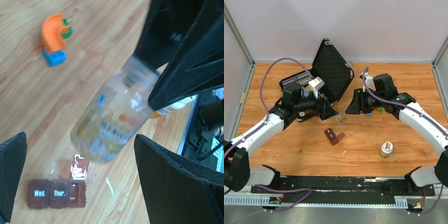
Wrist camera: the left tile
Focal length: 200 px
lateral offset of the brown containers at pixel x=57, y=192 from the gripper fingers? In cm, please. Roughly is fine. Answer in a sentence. I need to move sideways to line up with the brown containers at pixel x=57, y=192, and the move is 4 cm to the left.
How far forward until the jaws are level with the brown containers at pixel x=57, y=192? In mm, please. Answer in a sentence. Along where the gripper points, the separation between its tips and the brown containers at pixel x=57, y=192 is 13 mm.
